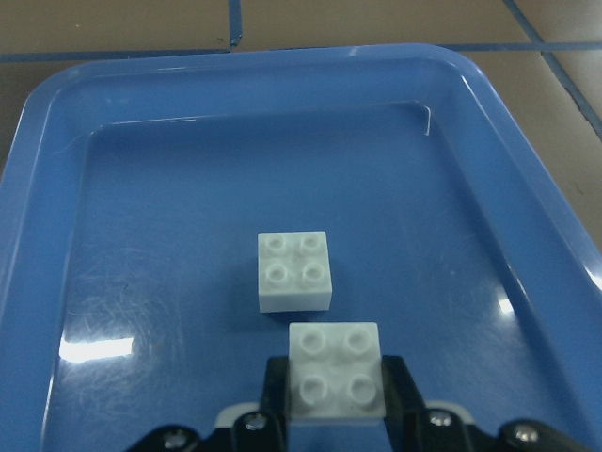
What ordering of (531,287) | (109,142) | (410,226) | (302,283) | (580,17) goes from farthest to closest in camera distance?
(580,17)
(109,142)
(410,226)
(531,287)
(302,283)

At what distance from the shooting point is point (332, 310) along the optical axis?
205 millimetres

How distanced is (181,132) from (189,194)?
0.165 feet

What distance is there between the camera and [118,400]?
177mm

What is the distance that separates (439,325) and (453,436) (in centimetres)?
10.1

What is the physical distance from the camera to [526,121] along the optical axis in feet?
0.958

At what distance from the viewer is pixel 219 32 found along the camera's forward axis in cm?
33.8

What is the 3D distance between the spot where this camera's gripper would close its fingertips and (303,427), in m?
0.029

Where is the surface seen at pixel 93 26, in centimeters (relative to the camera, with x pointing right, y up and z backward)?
(-16.1, 15.3, -33.5)

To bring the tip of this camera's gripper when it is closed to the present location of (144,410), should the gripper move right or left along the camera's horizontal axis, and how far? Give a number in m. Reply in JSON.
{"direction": "left", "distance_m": 0.076}

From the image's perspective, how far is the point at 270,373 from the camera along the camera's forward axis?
5.65 inches

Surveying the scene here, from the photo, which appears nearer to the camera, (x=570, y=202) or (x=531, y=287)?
(x=531, y=287)

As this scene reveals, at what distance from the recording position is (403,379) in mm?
138

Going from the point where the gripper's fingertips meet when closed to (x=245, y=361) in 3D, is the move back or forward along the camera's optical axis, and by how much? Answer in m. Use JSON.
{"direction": "forward", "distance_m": 0.029}

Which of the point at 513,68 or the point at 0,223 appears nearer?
the point at 0,223

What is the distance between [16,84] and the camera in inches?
11.50

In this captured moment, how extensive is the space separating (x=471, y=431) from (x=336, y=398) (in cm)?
4.6

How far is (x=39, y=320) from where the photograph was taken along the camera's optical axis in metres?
0.189

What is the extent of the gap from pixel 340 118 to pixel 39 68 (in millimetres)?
212

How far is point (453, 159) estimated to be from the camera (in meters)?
0.265

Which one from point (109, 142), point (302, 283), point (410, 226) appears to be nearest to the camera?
point (302, 283)

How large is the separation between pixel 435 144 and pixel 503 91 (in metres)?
0.084

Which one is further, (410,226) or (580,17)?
(580,17)

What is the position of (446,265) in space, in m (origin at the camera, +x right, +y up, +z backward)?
(0.073, -0.020, -0.222)

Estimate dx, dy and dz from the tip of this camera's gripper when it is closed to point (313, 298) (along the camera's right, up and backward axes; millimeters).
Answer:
(-7, 26, -31)

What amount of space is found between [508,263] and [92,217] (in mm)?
217

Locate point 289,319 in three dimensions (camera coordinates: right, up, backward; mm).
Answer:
(-6, -43, -201)
